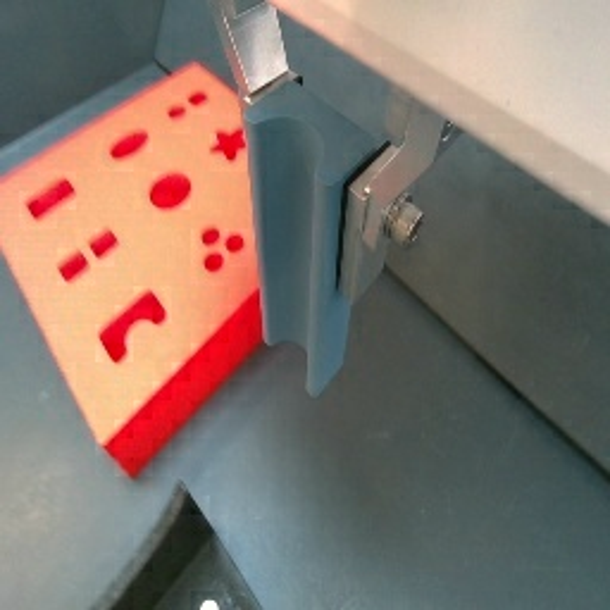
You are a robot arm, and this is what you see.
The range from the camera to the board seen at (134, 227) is 294mm.
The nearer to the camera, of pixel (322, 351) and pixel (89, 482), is pixel (322, 351).
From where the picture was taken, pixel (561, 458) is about 258mm away.
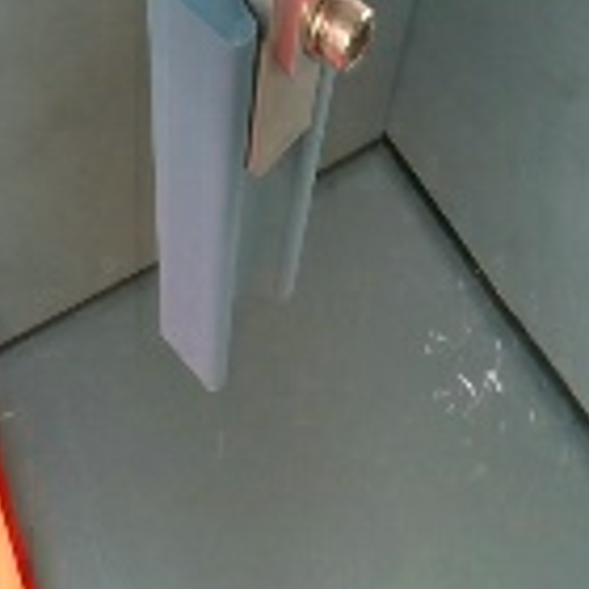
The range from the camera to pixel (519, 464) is 371mm.
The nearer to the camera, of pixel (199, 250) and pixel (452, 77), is pixel (199, 250).
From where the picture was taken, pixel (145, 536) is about 324mm away.
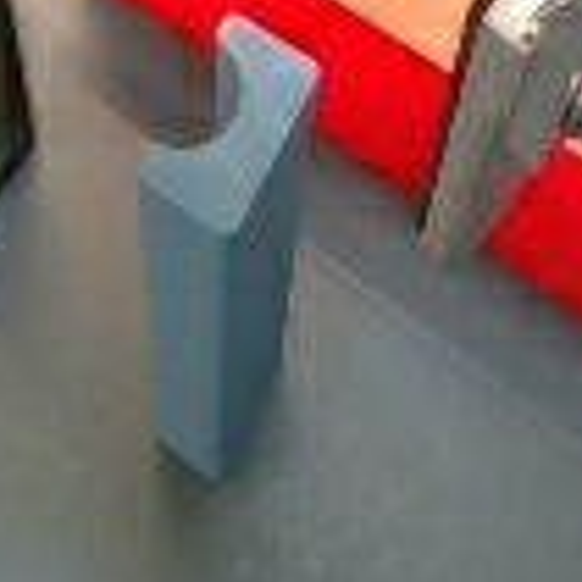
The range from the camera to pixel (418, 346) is 274mm.
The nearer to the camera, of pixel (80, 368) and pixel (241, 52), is pixel (241, 52).
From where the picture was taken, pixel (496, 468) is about 262mm away.
